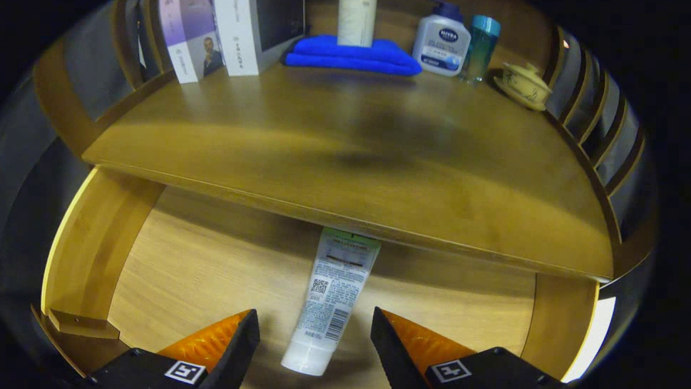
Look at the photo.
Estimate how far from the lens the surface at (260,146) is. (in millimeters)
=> 123 mm
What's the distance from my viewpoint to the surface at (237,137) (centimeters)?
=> 12.7 cm
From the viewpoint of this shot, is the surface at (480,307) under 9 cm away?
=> No
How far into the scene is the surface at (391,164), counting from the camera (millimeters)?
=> 122 mm
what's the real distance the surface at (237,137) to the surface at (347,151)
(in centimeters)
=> 6.7 cm
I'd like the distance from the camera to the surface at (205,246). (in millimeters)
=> 198 mm
